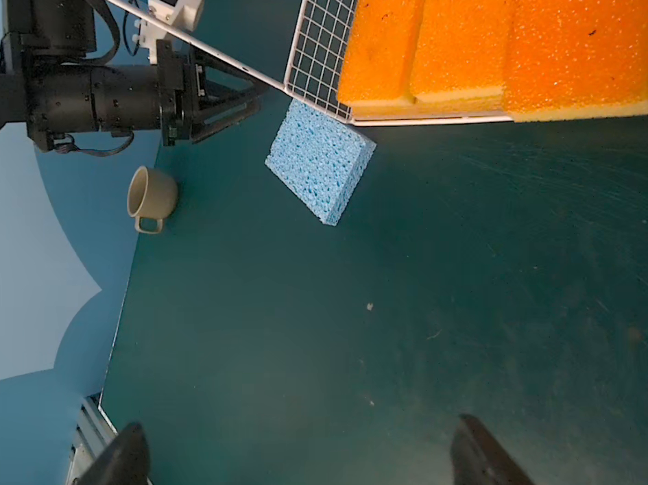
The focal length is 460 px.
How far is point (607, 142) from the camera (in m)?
0.254
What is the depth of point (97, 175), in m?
0.764
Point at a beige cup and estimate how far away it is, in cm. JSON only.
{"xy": [152, 194], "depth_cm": 62.6}
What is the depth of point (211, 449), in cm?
46.2
